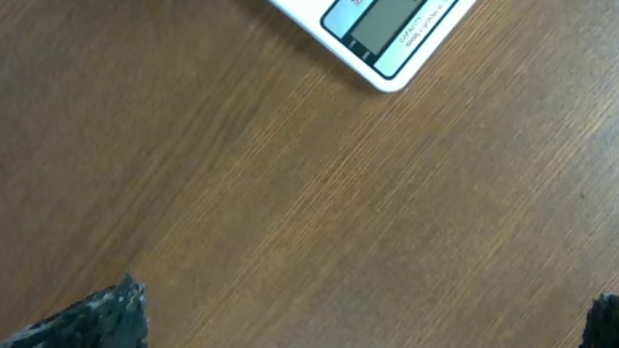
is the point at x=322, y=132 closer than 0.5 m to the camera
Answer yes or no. yes
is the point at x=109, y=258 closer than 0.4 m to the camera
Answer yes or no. yes
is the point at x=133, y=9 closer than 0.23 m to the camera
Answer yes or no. no
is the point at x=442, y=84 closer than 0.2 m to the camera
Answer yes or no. no
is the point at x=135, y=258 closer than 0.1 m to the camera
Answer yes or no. no
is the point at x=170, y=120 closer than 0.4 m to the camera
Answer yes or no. yes
